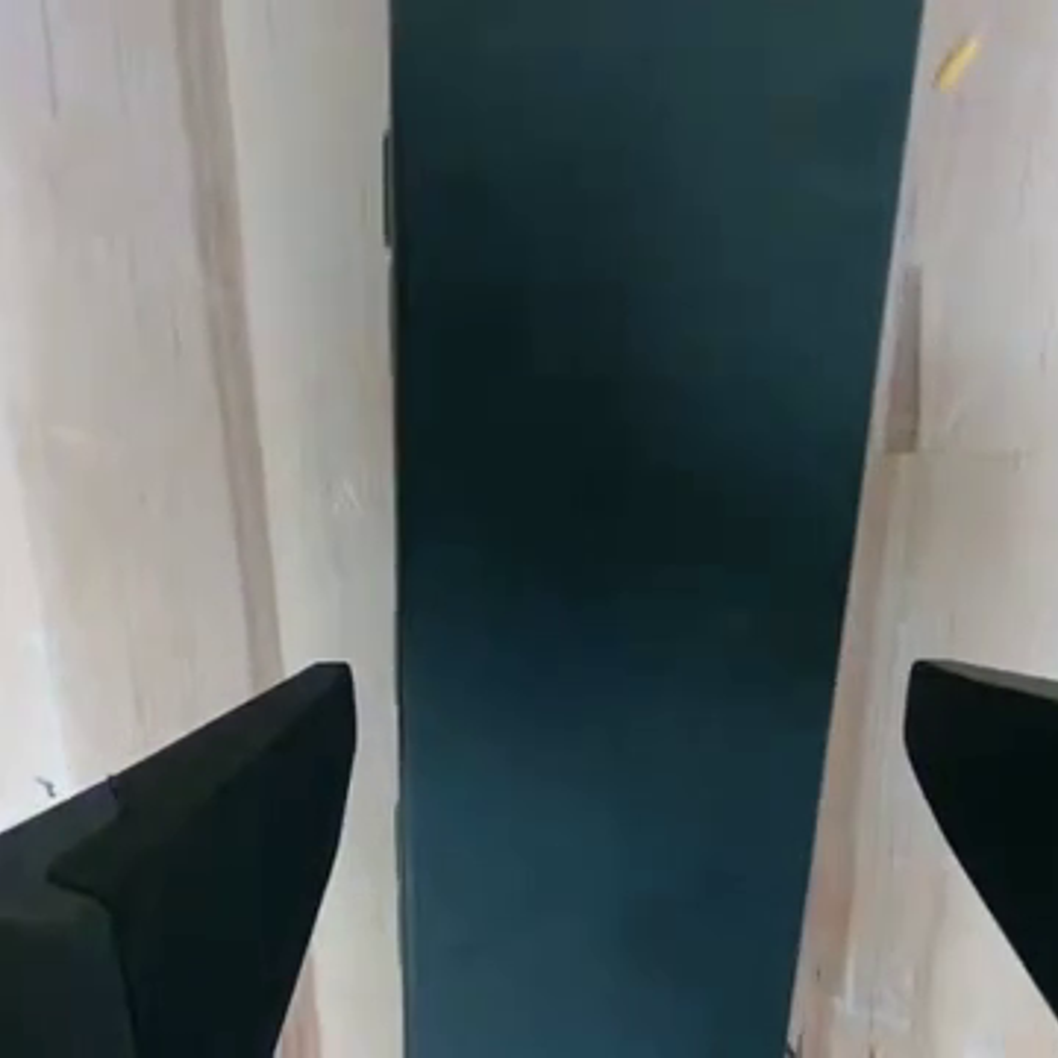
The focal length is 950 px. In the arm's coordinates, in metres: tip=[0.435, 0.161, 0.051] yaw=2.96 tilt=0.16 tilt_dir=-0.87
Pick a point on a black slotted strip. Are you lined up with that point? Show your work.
Black slotted strip: pixel (642, 442)
Spot straight below the gripper: (631, 685)
Offset right in the picture ≈ 0.000 m
Offset up in the picture ≈ 0.029 m
Picture right, in the arm's axes = (cos(yaw), sin(yaw)) = (cos(2.96), sin(2.96)) = (-0.984, 0.181)
Picture up, in the arm's axes = (-sin(yaw), cos(yaw)) = (-0.181, -0.984)
Move = offset right * picture right + offset up * picture up = 0.000 * (-0.984, 0.181) + 0.029 * (-0.181, -0.984) = (-0.005, -0.029) m
New position = tip + move = (0.435, 0.161) + (-0.005, -0.029) = (0.430, 0.132) m
Length of the move = sqrt((-0.005)^2 + (-0.029)^2) = 0.029 m
Lined up (within 0.02 m)? 0.029 >= 0.02, so no
